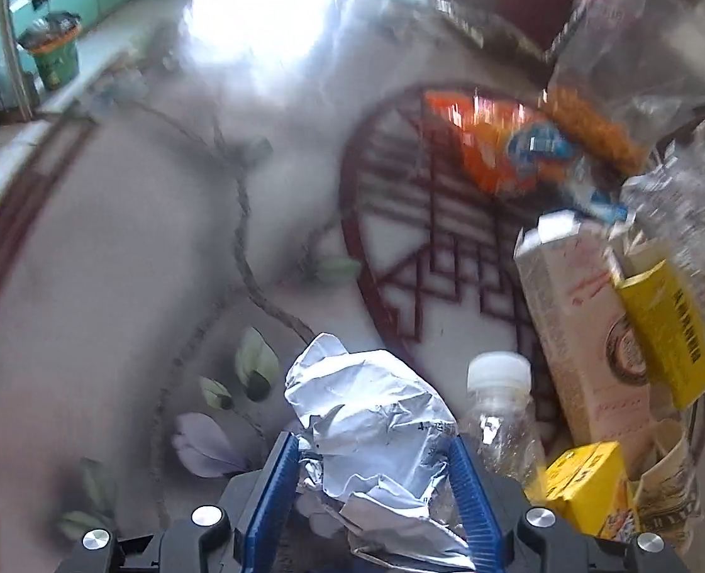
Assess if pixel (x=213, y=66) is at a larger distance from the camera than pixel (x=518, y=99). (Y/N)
N
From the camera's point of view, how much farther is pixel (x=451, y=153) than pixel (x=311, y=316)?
9.6 centimetres more distance.
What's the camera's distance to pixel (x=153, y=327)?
Close to 16.5 centimetres.
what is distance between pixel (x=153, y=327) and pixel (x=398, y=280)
About 13.0 centimetres apart.
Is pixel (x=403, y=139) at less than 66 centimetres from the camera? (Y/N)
Y
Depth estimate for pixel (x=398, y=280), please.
21.3 centimetres, roughly.
